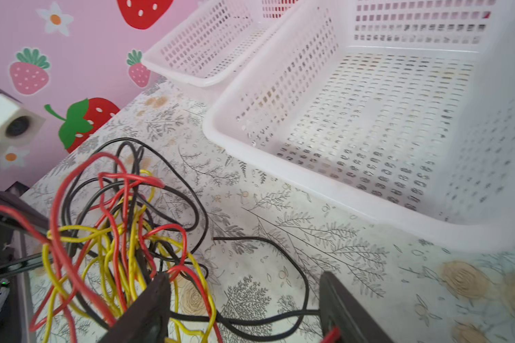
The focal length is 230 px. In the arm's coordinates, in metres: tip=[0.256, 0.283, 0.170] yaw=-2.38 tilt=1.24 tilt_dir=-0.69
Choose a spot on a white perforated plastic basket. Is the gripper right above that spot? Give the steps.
White perforated plastic basket: pixel (398, 101)
Where the gripper would land: (300, 340)
Offset right in the image ≈ 0.173 m
Offset up in the image ≈ 0.230 m
Image right, in the arm's axes = (cos(yaw), sin(yaw)) = (cos(-2.38), sin(-2.38)) = (-0.724, -0.690)
Image up, in the arm's axes = (-sin(yaw), cos(yaw)) = (0.690, -0.724)
Move = offset right × image right + offset up × image up = 0.173 × (-0.724, -0.690) + 0.230 × (0.690, -0.724) = (0.033, -0.286) m
Target = tip + move = (0.256, 0.283) + (0.033, -0.286) = (0.289, -0.003) m
Distance to move = √(0.033² + (-0.286)²) = 0.288 m
Lined up (within 0.02 m)? 0.288 ≥ 0.02, so no
